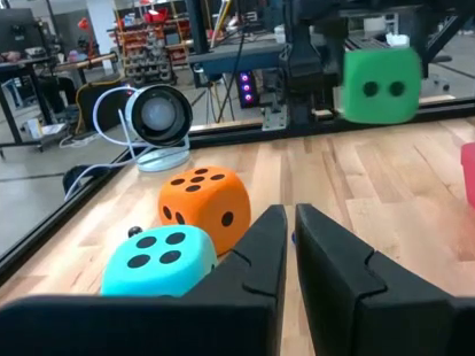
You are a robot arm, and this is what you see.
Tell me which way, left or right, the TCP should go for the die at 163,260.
Left.

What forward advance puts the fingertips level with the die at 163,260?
14.3cm.

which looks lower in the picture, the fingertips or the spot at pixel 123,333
The spot at pixel 123,333.

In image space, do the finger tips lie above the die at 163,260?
Yes.

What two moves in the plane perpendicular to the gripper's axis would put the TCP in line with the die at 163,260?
8.2cm to the left; 11.9cm down.

